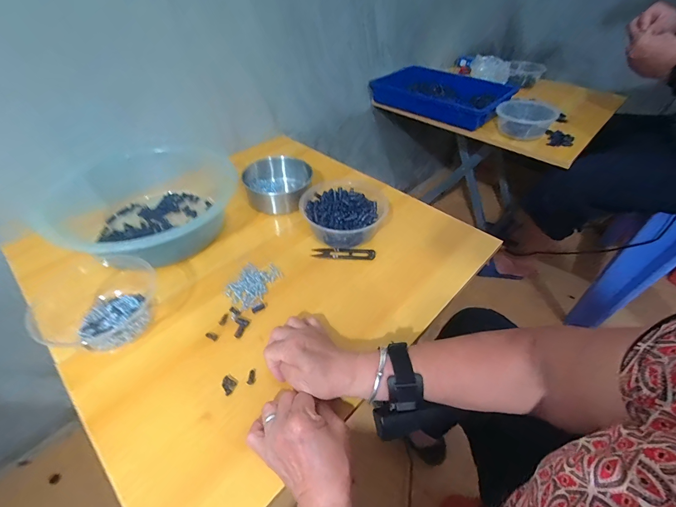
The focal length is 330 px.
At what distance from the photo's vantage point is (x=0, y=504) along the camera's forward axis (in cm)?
68.3

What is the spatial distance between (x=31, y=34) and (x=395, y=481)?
94.7 centimetres

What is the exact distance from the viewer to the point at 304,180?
2.105 feet

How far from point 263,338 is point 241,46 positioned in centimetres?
56.9

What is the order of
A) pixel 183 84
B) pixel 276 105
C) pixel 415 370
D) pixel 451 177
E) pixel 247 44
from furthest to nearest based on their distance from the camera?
pixel 451 177 > pixel 276 105 > pixel 247 44 > pixel 183 84 > pixel 415 370

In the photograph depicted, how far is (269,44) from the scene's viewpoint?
2.266ft

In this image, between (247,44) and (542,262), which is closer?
(247,44)

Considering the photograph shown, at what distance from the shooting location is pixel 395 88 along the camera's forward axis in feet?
2.618

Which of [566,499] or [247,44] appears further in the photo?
[247,44]

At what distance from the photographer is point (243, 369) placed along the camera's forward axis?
0.391m

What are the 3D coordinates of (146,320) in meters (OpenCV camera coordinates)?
(-0.247, 0.087, 0.429)

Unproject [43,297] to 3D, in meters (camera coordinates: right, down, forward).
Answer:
(-0.405, 0.060, 0.457)

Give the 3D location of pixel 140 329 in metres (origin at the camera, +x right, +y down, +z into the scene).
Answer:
(-0.250, 0.097, 0.421)

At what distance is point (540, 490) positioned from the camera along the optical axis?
23.7 cm

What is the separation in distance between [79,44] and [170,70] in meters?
0.123

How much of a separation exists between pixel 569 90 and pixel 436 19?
1.613 feet

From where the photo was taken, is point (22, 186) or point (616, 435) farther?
point (22, 186)

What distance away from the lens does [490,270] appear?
3.404ft

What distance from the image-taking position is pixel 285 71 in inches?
29.45

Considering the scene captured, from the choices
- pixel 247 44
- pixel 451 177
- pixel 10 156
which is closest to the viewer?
pixel 10 156

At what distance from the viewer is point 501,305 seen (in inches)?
40.19

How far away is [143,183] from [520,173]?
972mm

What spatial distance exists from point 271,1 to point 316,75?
0.651 feet
